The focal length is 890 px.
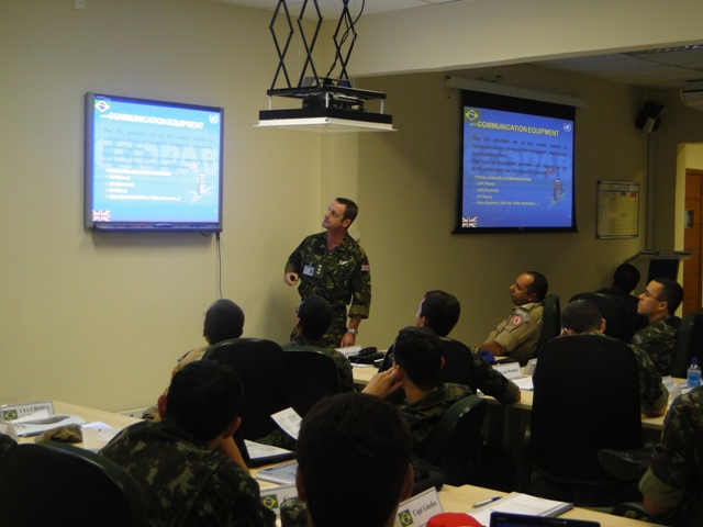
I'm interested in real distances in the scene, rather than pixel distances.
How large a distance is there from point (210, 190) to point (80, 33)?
4.32 feet

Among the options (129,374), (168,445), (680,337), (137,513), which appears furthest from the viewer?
(129,374)

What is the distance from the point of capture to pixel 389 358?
4.19 metres

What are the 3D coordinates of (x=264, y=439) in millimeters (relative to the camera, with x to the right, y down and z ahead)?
(-333, 673, 3391)

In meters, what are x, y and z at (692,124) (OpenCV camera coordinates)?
(3.97, -1.62, 10.34)

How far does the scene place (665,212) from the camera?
10.5m

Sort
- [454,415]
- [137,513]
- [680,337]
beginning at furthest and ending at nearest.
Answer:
[680,337]
[454,415]
[137,513]

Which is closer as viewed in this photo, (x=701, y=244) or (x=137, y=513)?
(x=137, y=513)

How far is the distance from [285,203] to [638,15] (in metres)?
2.78

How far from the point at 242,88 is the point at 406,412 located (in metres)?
3.88

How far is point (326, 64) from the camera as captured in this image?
6.80 meters

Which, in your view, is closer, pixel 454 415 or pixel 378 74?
pixel 454 415

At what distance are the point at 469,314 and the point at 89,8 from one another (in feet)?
14.1

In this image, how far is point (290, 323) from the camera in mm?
6707

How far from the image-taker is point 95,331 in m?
5.50

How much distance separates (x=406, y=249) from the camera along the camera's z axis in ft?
24.3

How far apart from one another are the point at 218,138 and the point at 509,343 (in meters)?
2.41

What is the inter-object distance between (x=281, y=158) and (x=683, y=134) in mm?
5857

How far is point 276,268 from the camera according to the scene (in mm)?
6586

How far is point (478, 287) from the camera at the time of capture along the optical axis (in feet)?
26.8

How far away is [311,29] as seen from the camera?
6750 millimetres

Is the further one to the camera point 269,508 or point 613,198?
point 613,198

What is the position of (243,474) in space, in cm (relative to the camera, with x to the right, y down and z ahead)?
(-24, 47, 196)
